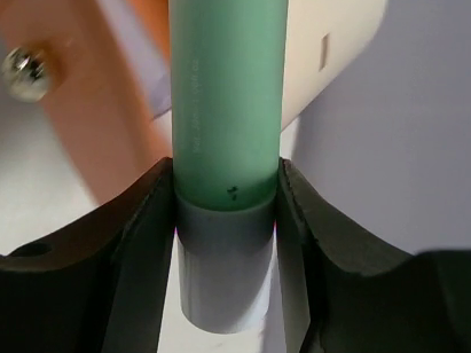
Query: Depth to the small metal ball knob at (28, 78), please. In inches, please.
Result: 6.8 in, roughly.
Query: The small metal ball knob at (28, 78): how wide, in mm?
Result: 17 mm, roughly.
